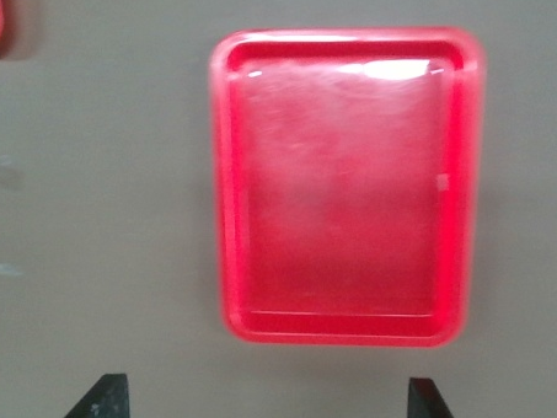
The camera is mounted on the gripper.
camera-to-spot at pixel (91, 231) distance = 22.3 inches.
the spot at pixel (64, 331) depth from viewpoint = 23.6 inches.
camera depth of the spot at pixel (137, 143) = 21.1 inches.
